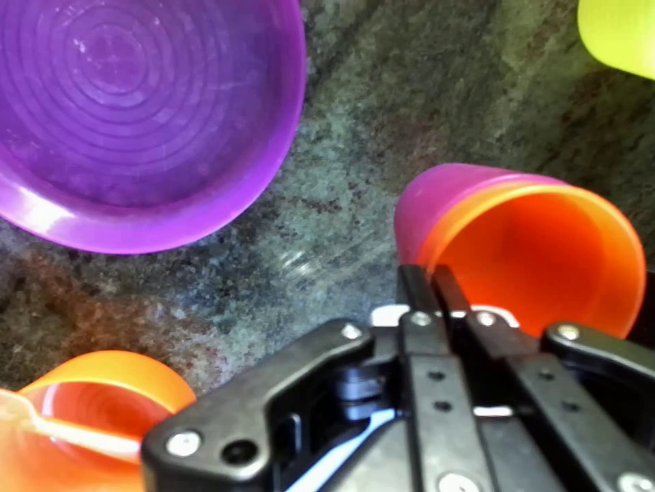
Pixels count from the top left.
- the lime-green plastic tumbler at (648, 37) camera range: 18.5 centimeters
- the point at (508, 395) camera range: 10.0 centimeters
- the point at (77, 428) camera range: 27.8 centimeters
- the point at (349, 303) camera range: 29.8 centimeters
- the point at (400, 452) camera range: 8.4 centimeters
